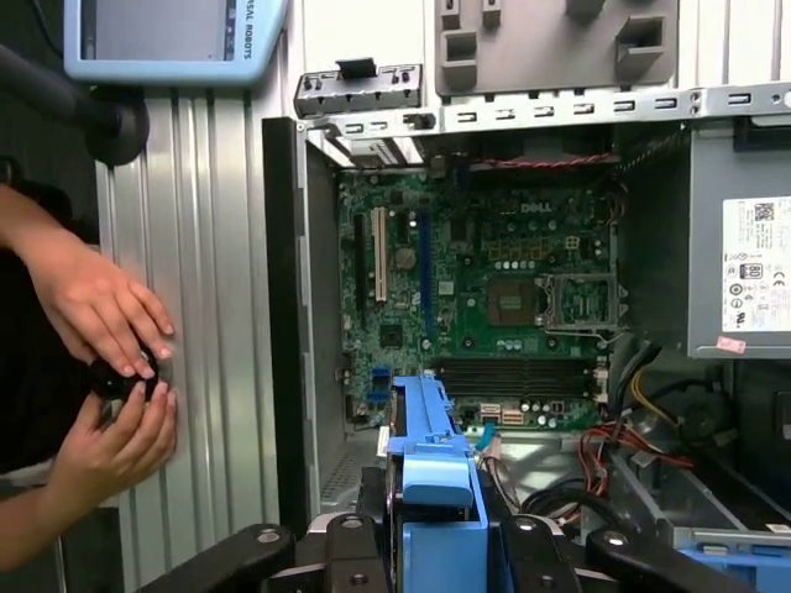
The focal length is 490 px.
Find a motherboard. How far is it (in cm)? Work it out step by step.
Location: (482, 283)
Opposite edges: (341, 300), (619, 300)
Size in pixels = 619 - 341 = 278 px
Actual size ~ 24.6 cm
Distance from the camera = focal length * actual size / size in pixels = 490 * 24.6 / 278 = 43.4 cm
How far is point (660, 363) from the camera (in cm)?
43.5
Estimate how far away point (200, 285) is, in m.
0.510
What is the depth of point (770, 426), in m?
0.375
